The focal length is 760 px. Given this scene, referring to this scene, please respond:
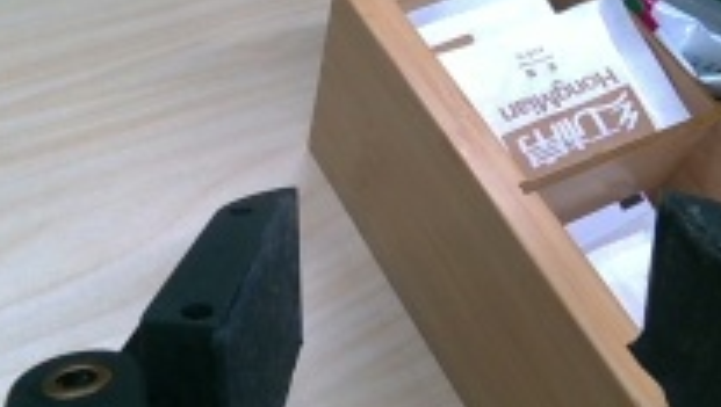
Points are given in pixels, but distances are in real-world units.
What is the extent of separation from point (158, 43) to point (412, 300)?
13.9 centimetres

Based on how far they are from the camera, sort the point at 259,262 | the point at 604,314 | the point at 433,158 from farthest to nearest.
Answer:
the point at 433,158, the point at 604,314, the point at 259,262

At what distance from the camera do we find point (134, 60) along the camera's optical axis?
0.917ft

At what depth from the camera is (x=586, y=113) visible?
207 millimetres

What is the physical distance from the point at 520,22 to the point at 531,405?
0.359 ft

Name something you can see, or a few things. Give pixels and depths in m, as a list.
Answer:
- white sachet [566,102]: 0.208 m

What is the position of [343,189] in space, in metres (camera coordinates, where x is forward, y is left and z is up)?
(0.252, 0.005, 0.005)

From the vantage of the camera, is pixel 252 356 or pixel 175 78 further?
pixel 175 78

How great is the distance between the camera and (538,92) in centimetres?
20.9

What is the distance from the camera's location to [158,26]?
0.291m

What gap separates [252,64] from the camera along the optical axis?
0.943ft

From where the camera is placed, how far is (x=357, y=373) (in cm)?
22.3

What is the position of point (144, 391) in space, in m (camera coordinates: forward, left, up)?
(0.070, 0.019, -0.017)

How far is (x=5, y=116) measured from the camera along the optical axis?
0.257 m

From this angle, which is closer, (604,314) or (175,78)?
(604,314)

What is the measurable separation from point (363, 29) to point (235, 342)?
14.2cm

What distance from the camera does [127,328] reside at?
0.728ft

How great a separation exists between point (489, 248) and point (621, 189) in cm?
5.2
